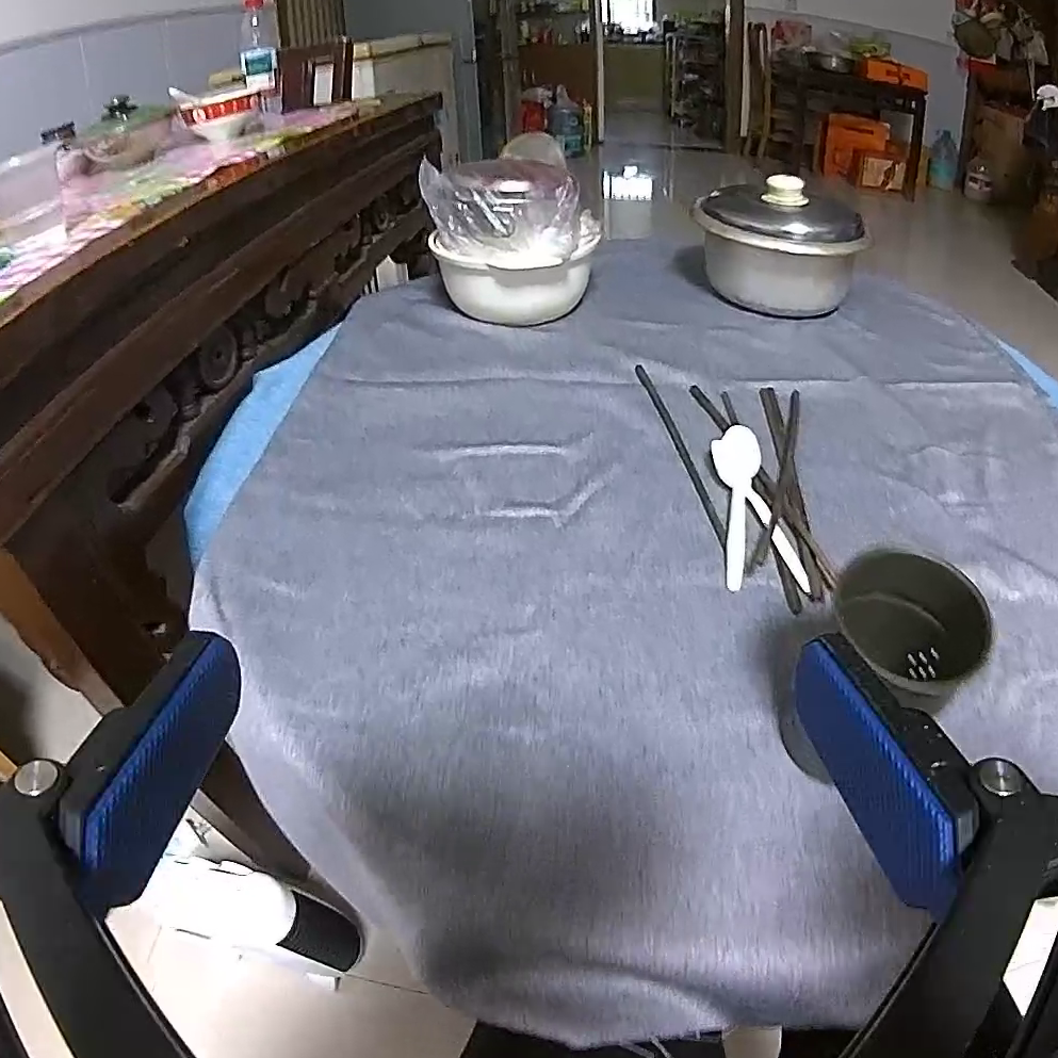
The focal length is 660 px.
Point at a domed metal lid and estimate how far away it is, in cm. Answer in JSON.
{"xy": [788, 211], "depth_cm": 66.3}
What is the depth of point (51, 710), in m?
1.03
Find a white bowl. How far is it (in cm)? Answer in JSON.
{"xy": [487, 293], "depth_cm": 67.1}
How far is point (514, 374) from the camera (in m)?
0.63
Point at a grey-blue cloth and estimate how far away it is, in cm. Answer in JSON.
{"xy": [510, 721], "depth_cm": 33.2}
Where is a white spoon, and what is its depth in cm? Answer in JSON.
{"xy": [735, 456], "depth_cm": 47.8}
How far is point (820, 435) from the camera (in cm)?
51.1
